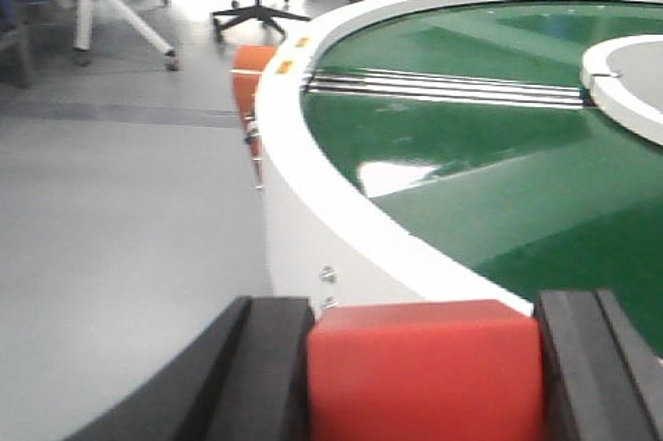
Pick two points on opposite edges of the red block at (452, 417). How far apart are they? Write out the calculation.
Physical span ≈ 3.4 cm
Opposite edges: (313, 424), (542, 413)
Apparent span = √((542 - 313)² + (424 - 413)²) = 229 px
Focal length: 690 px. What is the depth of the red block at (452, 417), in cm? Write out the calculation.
Distance = focal length · physical span / apparent span = 690 · 3.4 / 229 = 10.2 cm
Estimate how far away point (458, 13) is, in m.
1.702
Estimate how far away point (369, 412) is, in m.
0.100
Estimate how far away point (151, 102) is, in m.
3.193
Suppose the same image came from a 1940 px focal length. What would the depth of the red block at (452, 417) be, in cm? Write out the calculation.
Distance = focal length · physical span / apparent span = 1940 · 3.4 / 229 = 28.8 cm
